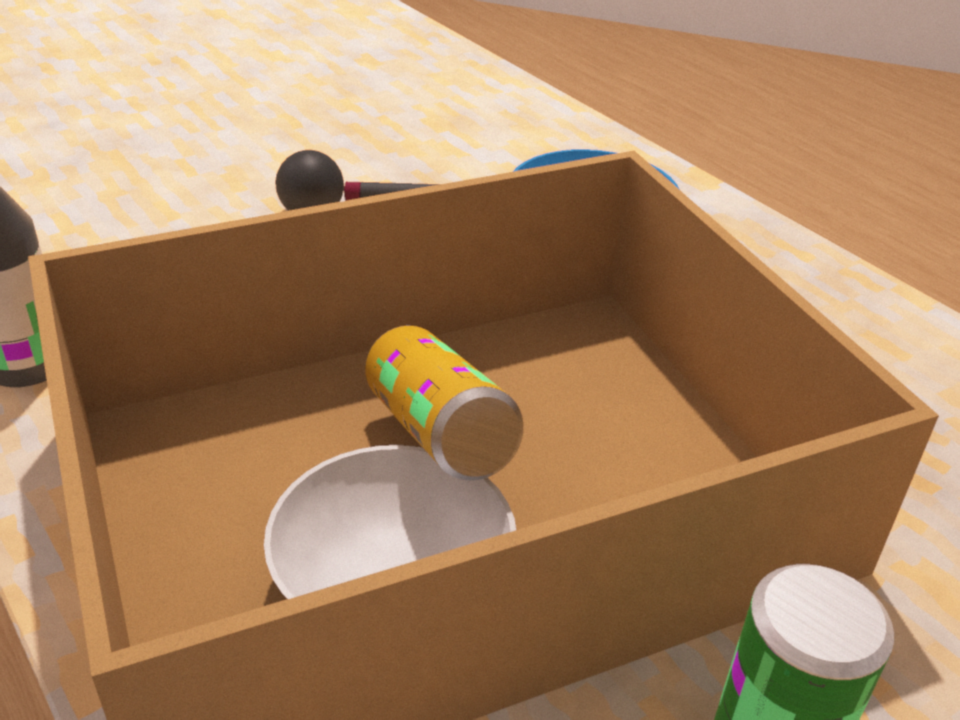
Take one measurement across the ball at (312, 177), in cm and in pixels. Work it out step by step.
True span ≈ 5.4 cm
Opposite edges: (275, 184), (341, 172)
Span in the image = √((341 − 275)² + (184 − 172)²) = 67 px
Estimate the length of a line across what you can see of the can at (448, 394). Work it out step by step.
True span ≈ 5.0 cm
Opposite edges: (410, 433), (474, 369)
Span in the image = √((474 − 410)² + (433 − 369)²) = 91 px
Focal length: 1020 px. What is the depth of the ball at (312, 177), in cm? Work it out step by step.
Depth = focal length × true span / span in the image = 1020 × 5.4 / 67 = 82.2 cm
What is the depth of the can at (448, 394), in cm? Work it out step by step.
Depth = focal length × true span / span in the image = 1020 × 5.0 / 91 = 56.0 cm
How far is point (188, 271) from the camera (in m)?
0.622
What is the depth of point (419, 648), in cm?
44.2
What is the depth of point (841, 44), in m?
3.520
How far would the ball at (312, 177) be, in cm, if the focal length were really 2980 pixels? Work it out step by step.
Depth = focal length × true span / span in the image = 2980 × 5.4 / 67 = 240.2 cm
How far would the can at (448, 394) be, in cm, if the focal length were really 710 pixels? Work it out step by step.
Depth = focal length × true span / span in the image = 710 × 5.0 / 91 = 39.0 cm
